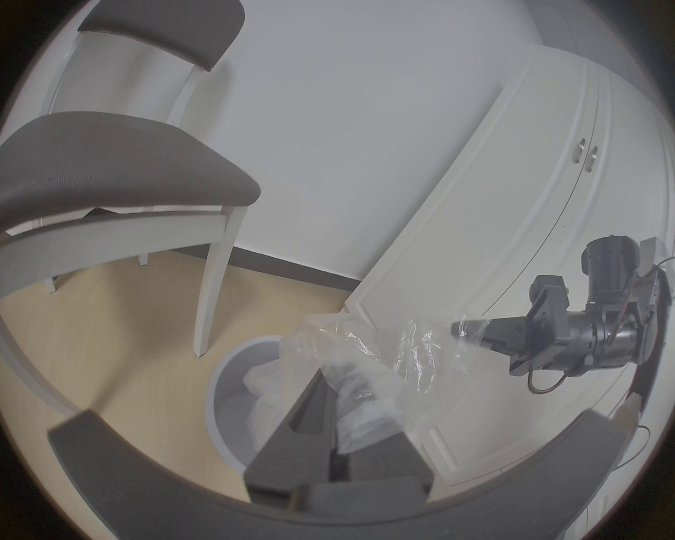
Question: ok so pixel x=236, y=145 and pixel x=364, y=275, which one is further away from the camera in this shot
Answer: pixel x=364, y=275

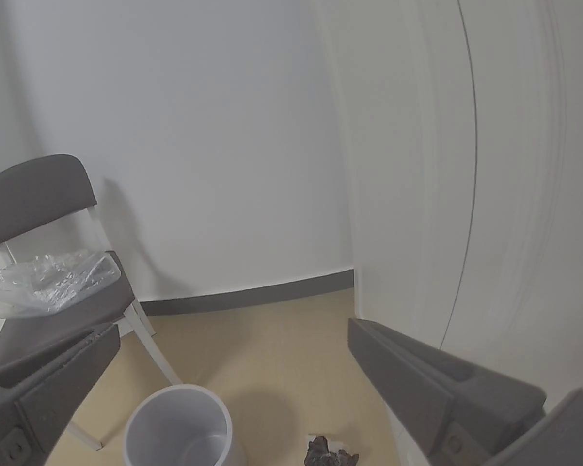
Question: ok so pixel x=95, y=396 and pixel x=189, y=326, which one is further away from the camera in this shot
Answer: pixel x=189, y=326

